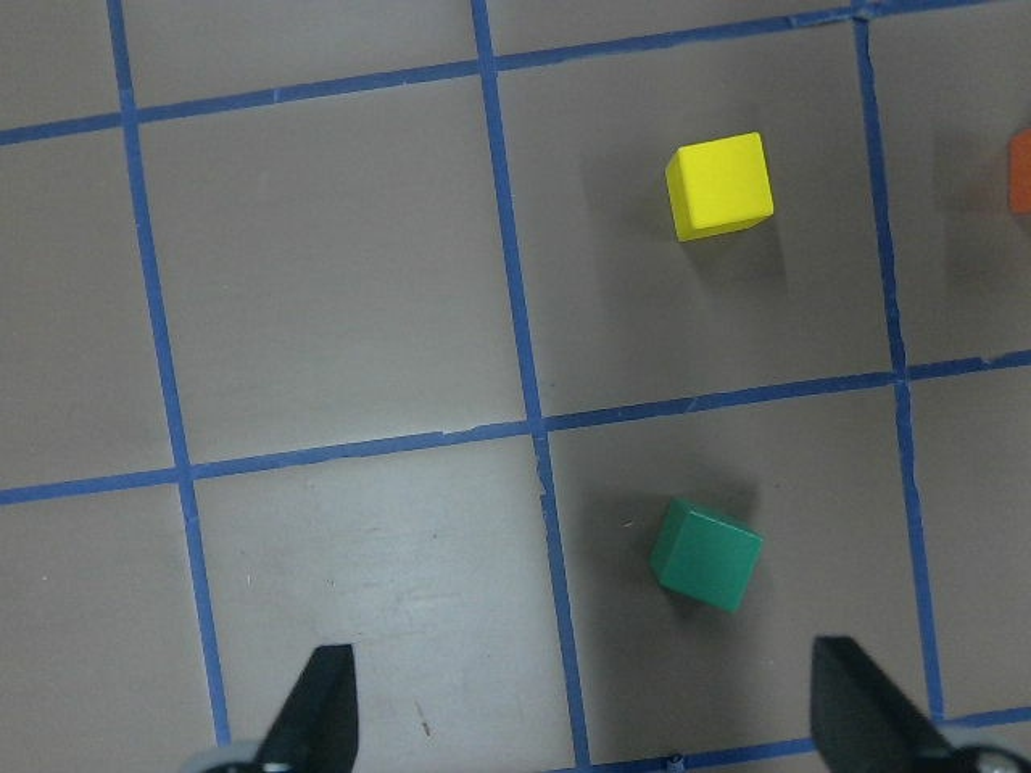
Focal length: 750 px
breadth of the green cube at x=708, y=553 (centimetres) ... 6
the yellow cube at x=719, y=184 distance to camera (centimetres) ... 44
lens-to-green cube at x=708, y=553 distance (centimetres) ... 44
